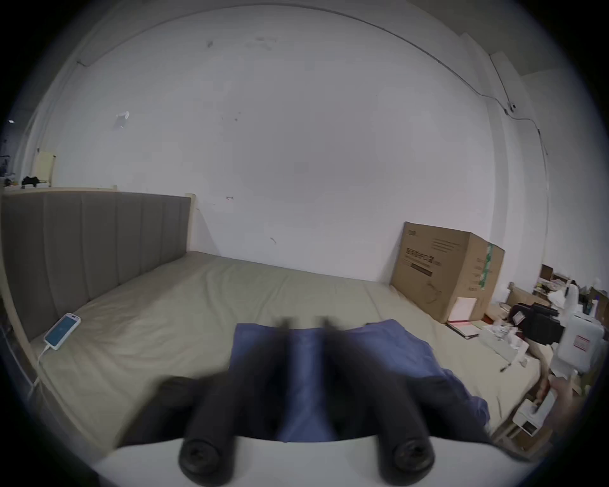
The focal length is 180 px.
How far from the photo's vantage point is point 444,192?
48.72 inches

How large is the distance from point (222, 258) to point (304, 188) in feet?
2.29

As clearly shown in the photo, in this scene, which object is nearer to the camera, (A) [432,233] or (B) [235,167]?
(A) [432,233]

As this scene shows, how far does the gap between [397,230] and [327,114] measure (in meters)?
0.99

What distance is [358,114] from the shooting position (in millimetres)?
1060

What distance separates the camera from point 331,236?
1.21m

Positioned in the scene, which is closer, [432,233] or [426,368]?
[426,368]

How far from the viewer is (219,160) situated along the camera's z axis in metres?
1.03

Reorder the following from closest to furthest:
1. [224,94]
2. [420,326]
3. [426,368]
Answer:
[426,368] → [420,326] → [224,94]

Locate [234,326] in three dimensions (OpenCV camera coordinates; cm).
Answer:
(-21.4, 25.0, 49.0)

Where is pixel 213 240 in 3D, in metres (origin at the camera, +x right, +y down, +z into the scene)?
(-0.614, -0.028, 1.122)

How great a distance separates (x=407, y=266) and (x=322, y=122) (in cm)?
116.5

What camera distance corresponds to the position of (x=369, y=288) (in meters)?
1.12

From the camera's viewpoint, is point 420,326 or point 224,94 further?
point 224,94

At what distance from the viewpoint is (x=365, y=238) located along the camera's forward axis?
1.24m

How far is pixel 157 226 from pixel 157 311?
1.544 feet

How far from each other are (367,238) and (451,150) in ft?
4.11

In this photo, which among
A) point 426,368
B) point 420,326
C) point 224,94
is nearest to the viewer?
point 426,368

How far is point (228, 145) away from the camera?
3.333 ft

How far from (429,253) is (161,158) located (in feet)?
6.43

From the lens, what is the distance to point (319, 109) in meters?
1.03

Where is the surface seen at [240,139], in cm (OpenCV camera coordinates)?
(-42.3, -69.4, 101.8)

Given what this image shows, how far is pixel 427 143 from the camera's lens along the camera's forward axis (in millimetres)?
1141
